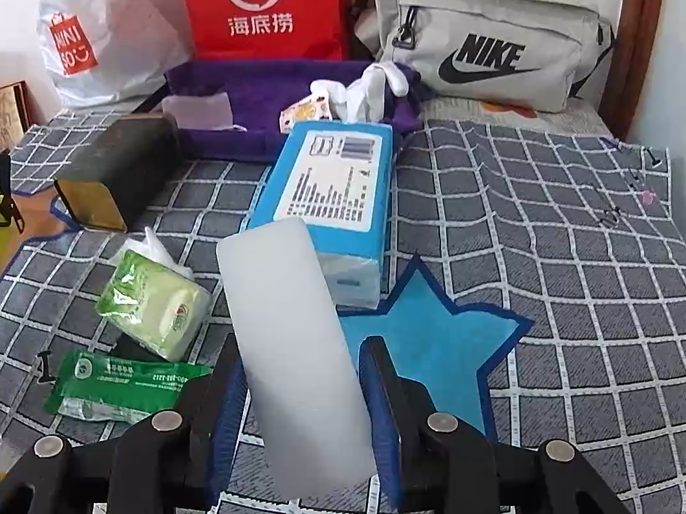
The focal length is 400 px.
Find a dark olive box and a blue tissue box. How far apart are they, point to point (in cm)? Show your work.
Dark olive box: at (116, 180), depth ≈ 32.0 cm
Blue tissue box: at (336, 193), depth ≈ 27.5 cm
Difference in the image plane ≈ 18.8 cm
Depth difference = 32.0 - 27.5 = 4.5 cm
Total distance = √(difference in the image plane² + depth difference²) = √(18.8² + 4.5²) = 19.3 cm
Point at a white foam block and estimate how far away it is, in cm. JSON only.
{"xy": [291, 342], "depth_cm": 10.2}
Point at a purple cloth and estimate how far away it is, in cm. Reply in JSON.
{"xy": [258, 109], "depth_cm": 48.5}
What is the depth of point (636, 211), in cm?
32.1
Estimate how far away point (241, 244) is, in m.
0.119
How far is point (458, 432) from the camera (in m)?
0.070
